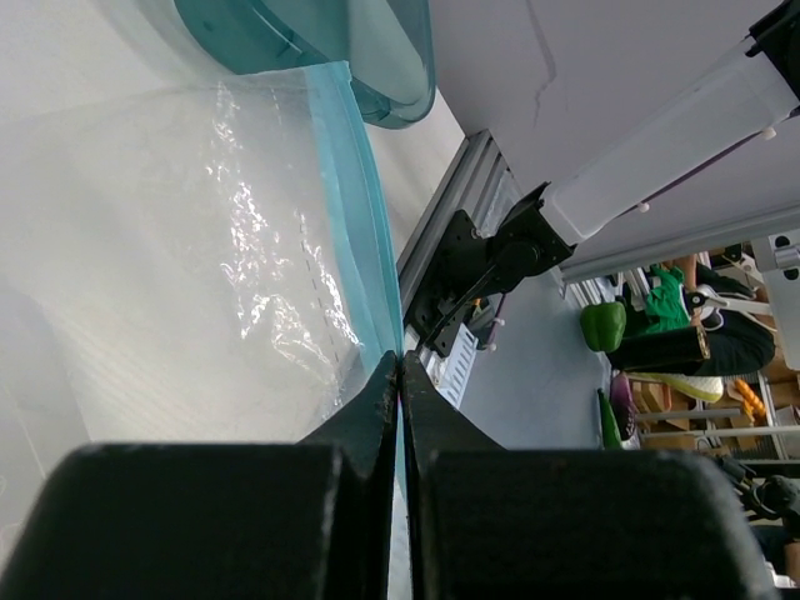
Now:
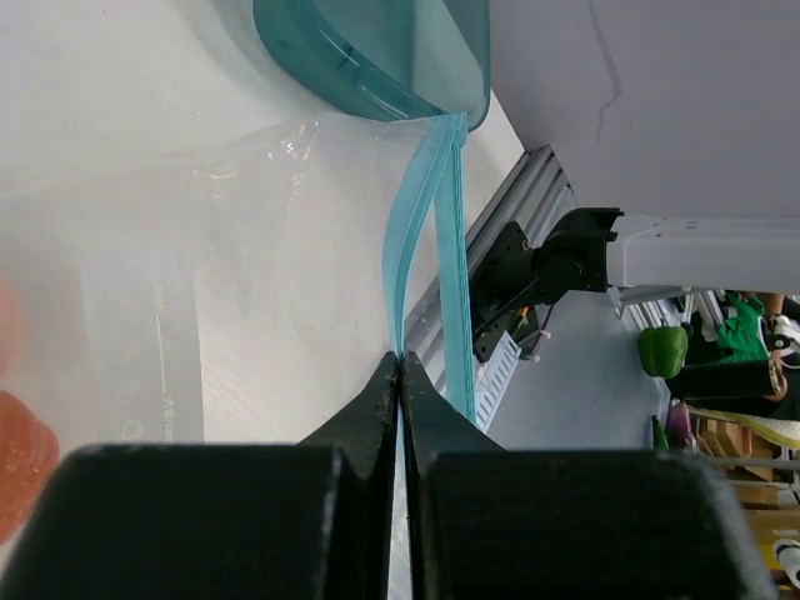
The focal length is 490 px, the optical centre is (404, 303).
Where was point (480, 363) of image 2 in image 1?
[441, 358]
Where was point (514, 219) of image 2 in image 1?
[461, 207]
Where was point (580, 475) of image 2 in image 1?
on the gripper
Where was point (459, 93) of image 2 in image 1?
[402, 79]
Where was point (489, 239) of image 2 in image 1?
[439, 229]
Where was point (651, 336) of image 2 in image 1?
[593, 313]
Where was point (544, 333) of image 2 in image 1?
[498, 320]
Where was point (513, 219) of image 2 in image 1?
[459, 207]
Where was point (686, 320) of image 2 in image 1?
[619, 293]
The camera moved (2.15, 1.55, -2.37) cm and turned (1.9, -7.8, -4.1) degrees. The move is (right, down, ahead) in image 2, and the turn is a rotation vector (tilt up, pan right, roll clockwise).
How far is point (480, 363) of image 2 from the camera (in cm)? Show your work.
In image 1: (441, 358)
Lens distortion: small
Without the rotation = (441, 358) rotated by (-1.9, 7.8, 4.1) degrees = (505, 381)
Shift in x = 505 - 480 = 25 px
Pixels from centre = 505 - 404 = 101 px
Depth = (focal length * move right - pixels from centre * move ahead) / shift = (490 * 2.15 - 101 * (-2.37)) / 25 = (1053.5 - (-239.37)) / 25 = 1292.87 / 25 = 51.7 cm
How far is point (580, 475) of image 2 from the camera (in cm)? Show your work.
In image 1: it moves with the camera, so can't triangulate
Estimated depth: about 3.4 cm
